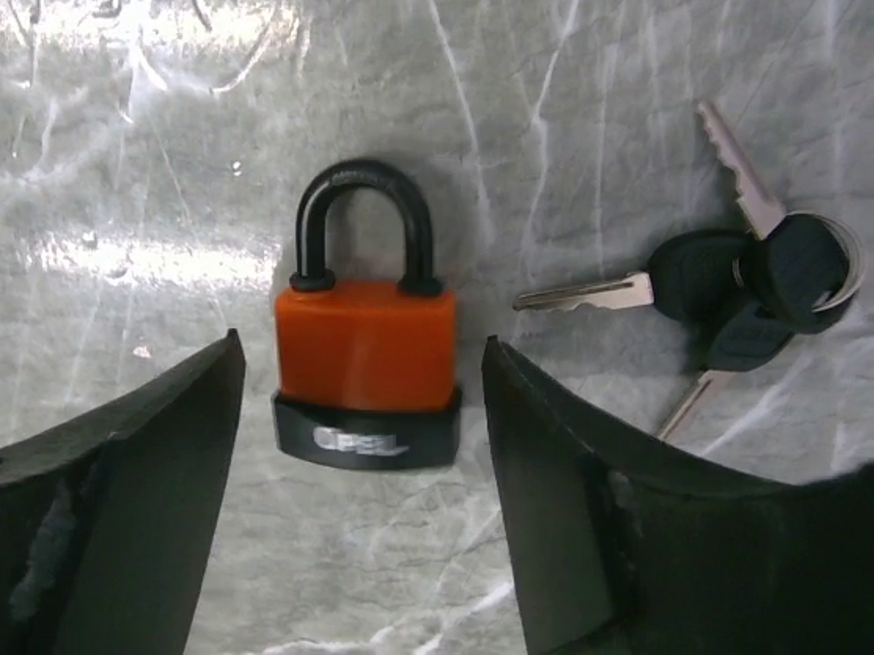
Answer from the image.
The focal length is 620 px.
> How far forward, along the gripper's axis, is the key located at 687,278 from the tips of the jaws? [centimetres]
Around 0.7 cm.
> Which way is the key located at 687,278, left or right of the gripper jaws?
Right.
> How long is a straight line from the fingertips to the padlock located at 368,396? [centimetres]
Around 1.1 cm.
